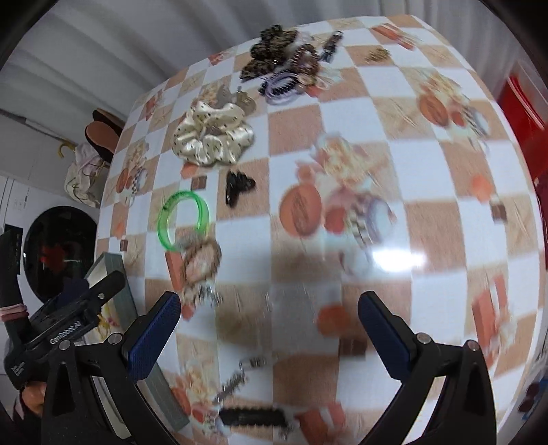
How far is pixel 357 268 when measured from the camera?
0.169 meters

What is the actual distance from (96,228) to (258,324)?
1065mm

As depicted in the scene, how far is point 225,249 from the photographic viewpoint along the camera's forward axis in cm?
22.0

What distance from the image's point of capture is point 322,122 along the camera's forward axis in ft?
0.674

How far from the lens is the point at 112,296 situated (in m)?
0.146

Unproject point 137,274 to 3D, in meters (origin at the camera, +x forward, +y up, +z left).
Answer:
(0.270, -0.061, 0.197)

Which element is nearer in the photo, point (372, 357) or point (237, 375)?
point (372, 357)

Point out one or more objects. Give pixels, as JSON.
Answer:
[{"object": "blurred silver chain", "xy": [291, 301]}]

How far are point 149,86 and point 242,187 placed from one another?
723 mm

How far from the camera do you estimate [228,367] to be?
19.5 centimetres

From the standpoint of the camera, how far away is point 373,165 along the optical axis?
178 mm

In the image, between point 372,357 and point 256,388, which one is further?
point 256,388

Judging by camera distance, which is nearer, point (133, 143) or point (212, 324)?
point (212, 324)

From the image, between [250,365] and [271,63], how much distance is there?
1.270ft

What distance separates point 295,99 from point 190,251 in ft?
0.744

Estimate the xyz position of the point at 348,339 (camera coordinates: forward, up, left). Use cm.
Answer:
(16.0, -9.3, -7.0)

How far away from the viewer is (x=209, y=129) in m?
0.215

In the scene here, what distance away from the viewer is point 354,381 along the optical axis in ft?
0.486
